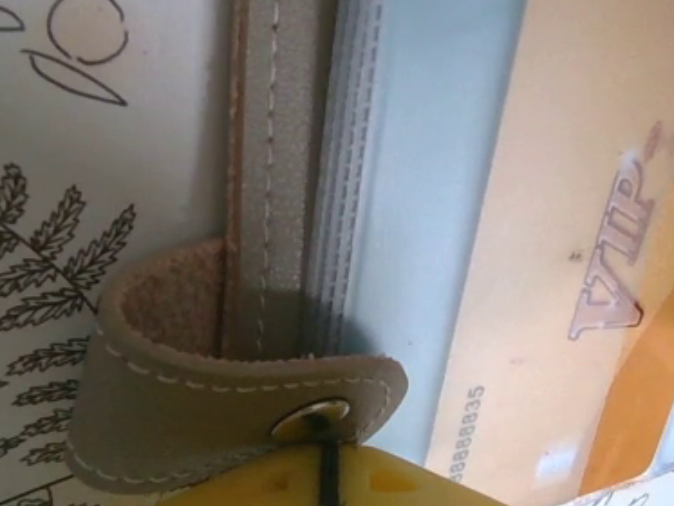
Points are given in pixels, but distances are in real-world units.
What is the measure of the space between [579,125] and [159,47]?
52mm

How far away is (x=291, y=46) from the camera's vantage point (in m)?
0.072

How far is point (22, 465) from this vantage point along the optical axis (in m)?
0.080

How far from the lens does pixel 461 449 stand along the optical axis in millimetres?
105

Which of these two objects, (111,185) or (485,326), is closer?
(111,185)

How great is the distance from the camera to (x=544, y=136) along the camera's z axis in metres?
0.086

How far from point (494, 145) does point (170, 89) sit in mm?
38

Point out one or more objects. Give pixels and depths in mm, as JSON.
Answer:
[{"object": "olive-grey wallet", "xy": [268, 26], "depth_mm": 71}]

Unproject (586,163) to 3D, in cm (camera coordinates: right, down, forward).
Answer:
(3.2, -1.2, 9.2)

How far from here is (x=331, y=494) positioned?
76 mm

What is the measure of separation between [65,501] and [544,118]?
0.074 metres

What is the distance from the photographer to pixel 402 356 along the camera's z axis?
0.300 ft

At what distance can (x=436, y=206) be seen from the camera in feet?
0.273

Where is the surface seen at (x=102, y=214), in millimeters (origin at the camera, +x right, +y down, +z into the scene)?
(-25, -4, 73)

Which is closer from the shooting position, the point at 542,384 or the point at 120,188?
the point at 120,188

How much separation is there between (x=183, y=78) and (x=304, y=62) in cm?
1.3

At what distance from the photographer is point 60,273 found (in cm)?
7.3
